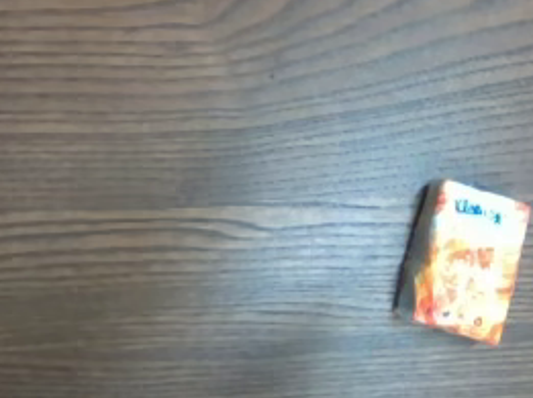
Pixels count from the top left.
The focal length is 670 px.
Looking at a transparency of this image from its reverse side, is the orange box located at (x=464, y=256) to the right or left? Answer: Left
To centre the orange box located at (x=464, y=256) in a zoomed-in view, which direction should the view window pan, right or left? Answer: Right
